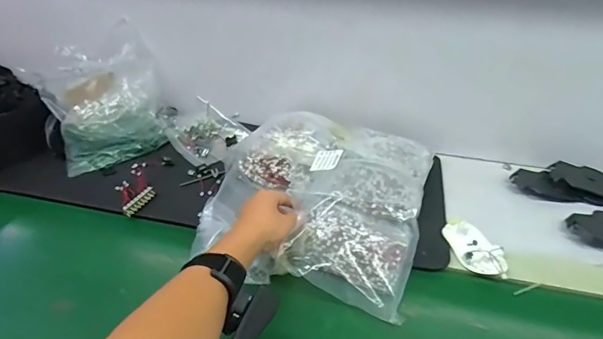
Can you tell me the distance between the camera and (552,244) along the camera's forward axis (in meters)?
0.612

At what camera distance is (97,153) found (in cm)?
73.8

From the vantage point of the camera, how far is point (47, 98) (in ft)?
2.322

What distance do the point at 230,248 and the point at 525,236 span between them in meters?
0.437

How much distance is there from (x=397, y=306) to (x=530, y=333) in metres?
0.154

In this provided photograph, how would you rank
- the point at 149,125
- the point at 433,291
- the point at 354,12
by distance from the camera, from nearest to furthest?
1. the point at 433,291
2. the point at 149,125
3. the point at 354,12

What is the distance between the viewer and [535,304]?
1.707 ft

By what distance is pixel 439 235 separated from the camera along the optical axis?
615 mm

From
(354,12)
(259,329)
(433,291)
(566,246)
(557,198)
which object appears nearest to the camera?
(259,329)

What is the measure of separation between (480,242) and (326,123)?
0.291m

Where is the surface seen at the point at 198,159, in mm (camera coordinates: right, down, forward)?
(-185, -18, 761)

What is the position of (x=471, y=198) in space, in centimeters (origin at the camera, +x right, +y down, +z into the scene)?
(27.7, 4.7, 70.5)

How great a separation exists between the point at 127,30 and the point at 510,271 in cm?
76.4

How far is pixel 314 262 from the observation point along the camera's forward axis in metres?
0.517

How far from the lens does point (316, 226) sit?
0.556 m

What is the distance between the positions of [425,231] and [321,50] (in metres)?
0.476

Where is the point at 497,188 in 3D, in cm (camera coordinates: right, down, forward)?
(32.3, 3.2, 71.4)

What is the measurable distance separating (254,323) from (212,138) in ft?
1.586

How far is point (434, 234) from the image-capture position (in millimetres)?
614

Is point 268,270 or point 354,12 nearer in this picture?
point 268,270

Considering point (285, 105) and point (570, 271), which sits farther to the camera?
point (285, 105)

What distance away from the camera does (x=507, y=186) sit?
0.716 meters

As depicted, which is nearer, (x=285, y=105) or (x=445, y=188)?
(x=445, y=188)
